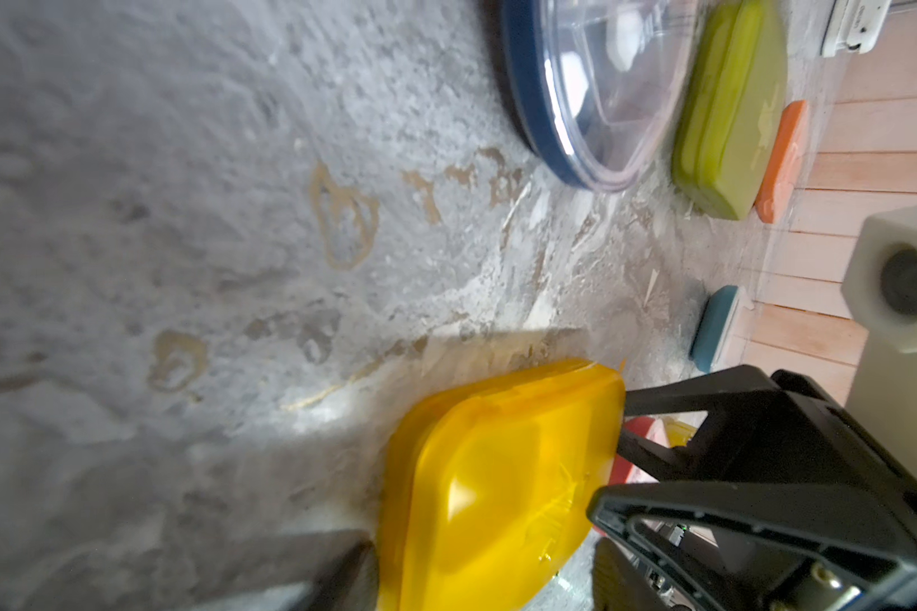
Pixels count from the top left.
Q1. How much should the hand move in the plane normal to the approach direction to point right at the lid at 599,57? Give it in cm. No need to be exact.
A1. Right 3 centimeters, up 11 centimeters

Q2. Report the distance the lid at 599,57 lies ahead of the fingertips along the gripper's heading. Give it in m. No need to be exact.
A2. 0.05 meters

